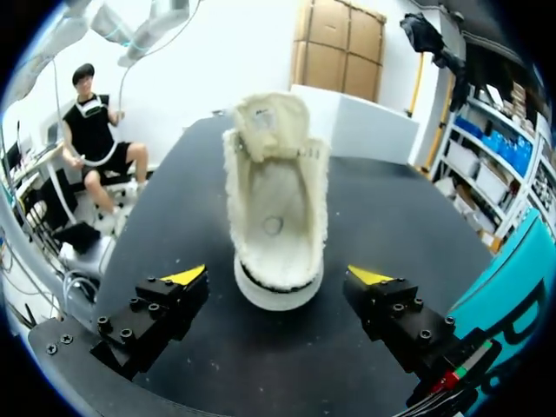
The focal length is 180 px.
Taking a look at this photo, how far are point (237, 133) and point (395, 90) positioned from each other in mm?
1955

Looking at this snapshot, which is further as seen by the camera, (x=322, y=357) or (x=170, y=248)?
(x=170, y=248)

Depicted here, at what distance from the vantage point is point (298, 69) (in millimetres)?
1096

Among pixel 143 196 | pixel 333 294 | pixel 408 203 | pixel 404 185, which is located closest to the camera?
pixel 333 294

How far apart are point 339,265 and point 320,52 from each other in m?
1.517

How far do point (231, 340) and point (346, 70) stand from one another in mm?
1684

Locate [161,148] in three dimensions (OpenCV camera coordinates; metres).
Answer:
(-1.105, -0.547, 1.424)

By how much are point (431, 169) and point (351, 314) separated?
247.5 cm

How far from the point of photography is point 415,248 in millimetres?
196

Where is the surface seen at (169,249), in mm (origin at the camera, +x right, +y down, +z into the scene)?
(-114, 46, 166)

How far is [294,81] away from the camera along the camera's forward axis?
1.175 meters

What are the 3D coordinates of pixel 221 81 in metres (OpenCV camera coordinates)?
(-0.461, -1.008, 1.187)

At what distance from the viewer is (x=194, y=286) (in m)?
0.085

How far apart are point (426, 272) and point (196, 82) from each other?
1.699 m

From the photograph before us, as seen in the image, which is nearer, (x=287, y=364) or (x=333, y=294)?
(x=287, y=364)

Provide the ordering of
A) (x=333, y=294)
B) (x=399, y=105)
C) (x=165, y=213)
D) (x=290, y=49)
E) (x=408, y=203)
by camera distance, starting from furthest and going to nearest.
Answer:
(x=399, y=105) → (x=290, y=49) → (x=408, y=203) → (x=165, y=213) → (x=333, y=294)

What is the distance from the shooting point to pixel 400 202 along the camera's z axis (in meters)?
0.281

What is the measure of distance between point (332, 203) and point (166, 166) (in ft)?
1.005

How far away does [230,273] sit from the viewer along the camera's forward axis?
0.516 feet

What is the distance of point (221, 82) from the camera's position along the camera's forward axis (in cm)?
119.7

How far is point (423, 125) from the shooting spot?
1.445 meters

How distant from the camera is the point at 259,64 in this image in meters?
1.150

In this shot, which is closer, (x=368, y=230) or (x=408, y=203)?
(x=368, y=230)
